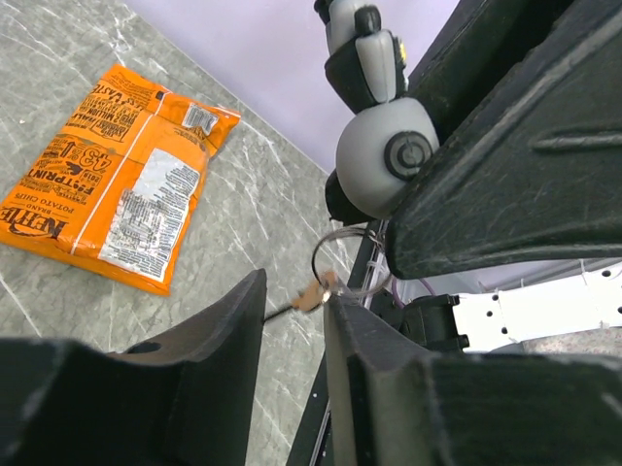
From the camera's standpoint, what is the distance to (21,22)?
45.0 cm

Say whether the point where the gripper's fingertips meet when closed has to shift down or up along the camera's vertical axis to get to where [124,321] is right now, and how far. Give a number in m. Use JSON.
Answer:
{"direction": "down", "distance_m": 0.068}

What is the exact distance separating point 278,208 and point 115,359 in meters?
0.521

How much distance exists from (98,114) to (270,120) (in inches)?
10.99

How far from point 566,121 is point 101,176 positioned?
41.4 centimetres

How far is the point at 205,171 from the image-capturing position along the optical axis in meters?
0.474

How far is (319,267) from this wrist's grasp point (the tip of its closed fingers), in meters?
0.405

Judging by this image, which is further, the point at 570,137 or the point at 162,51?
the point at 162,51

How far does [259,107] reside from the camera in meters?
0.632

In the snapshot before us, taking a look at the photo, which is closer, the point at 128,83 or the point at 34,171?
the point at 34,171

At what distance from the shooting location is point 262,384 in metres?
0.426

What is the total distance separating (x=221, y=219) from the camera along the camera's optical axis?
0.491m

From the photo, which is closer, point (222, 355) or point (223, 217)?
point (222, 355)

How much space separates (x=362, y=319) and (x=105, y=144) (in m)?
0.407

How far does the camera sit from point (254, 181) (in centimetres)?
55.3

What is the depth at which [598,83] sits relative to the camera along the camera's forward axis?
0.070 metres

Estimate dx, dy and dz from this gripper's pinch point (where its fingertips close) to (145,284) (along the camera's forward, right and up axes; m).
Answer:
(0.223, -0.156, -0.031)

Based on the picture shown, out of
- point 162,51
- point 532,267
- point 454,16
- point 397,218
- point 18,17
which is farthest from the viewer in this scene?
point 532,267

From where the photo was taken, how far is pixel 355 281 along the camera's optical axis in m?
0.585

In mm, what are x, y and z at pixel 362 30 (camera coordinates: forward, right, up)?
(72, 10, 39)

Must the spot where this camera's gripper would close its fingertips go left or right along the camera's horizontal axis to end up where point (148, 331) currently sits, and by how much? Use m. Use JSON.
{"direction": "left", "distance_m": 0.157}

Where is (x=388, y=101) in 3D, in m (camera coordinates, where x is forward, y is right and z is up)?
(0.078, 0.016, 0.027)

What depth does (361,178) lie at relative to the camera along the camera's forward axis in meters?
0.077

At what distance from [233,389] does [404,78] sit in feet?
0.258

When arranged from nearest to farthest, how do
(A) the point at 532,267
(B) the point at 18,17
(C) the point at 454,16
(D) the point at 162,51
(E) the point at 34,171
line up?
(C) the point at 454,16 → (E) the point at 34,171 → (B) the point at 18,17 → (D) the point at 162,51 → (A) the point at 532,267

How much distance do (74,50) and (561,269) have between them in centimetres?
81.5

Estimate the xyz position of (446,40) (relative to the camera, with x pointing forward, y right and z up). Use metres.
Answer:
(0.099, 0.036, 0.051)
